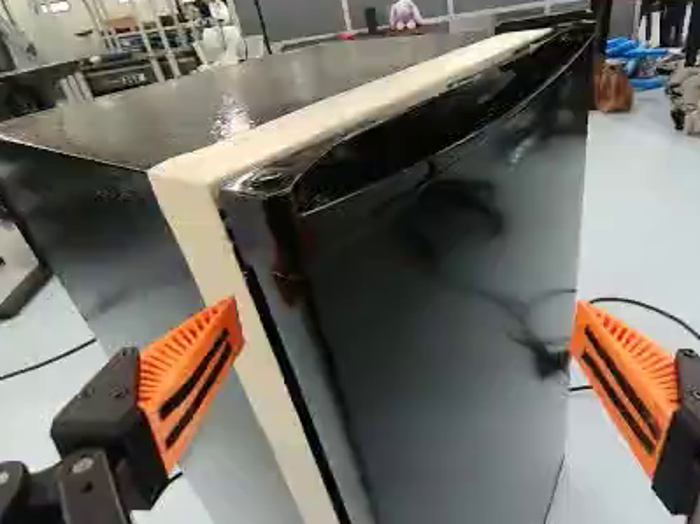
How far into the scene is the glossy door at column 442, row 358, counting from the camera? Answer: 28.1 centimeters.
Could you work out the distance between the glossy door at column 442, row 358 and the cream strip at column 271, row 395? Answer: 11.0 centimeters.
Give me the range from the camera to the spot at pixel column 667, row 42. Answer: 338.1 centimeters.
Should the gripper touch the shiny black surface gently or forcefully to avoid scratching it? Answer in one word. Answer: Gently
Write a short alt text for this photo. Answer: A robot gripper with orange fingers faces a large glossy black appliance-like cabinet in a cluttered workspace.
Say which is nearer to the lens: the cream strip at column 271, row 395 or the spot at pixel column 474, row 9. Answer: The cream strip at column 271, row 395.
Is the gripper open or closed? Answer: The gripper is open, with its two fingers spread wide apart.
